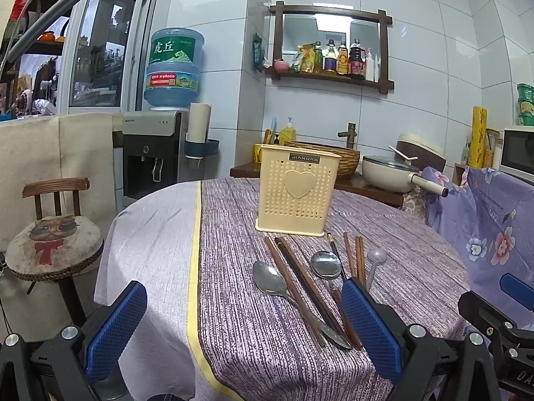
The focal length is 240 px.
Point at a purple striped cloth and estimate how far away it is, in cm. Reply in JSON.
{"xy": [275, 342], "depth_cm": 19.9}
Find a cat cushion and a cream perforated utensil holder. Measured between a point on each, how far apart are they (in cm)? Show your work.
Cat cushion: pixel (54, 239), depth ≈ 50.5 cm
Cream perforated utensil holder: pixel (297, 192), depth ≈ 41.2 cm
Gap across the image ≈ 61.6 cm
Depth gap = 50.5 - 41.2 = 9.3 cm
Straight-line distance = sqrt(gap across the image^2 + depth gap^2) = sqrt(61.6^2 + 9.3^2) = 62.3 cm
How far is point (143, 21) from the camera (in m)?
0.895
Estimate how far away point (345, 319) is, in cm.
22.7
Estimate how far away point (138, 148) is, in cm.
97.8
